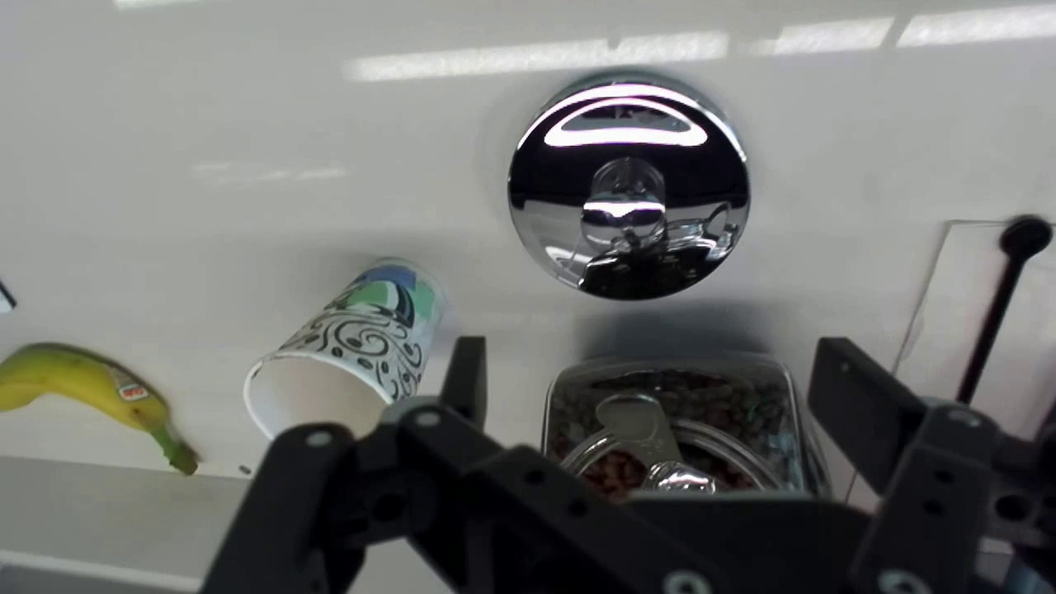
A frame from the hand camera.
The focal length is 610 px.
Question: Camera's view: is rightward or leftward the way to push the chrome lid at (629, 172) so it ends up touching the banana?
Answer: leftward

Question: Suppose the chrome lid and the cup swapped positions. From the camera's view, which side of the cup would the chrome lid sit on, right or left?
Answer: left

Question: Suppose wrapping paper unrolled sideways across the frame reached the cup first and the banana second. Which edge, left or right, did it start at?
Answer: right

Question: For the banana and the chrome lid to be equally far from the camera by moving only the chrome lid, should the chrome lid go toward the camera or away from the camera?
Answer: away from the camera

